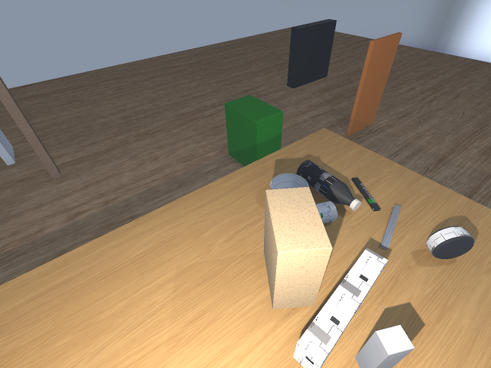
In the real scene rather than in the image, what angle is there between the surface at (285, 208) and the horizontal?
0°.
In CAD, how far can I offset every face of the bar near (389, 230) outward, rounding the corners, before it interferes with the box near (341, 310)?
8.8 cm.
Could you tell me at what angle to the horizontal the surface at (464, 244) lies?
90°.
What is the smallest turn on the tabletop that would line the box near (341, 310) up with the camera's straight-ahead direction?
45°.
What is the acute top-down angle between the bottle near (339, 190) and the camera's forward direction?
33°.
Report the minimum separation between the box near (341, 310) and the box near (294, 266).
2.4 cm.
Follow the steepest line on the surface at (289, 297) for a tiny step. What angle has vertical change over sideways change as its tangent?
90°.
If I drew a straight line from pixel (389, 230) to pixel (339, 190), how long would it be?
15.7 cm.
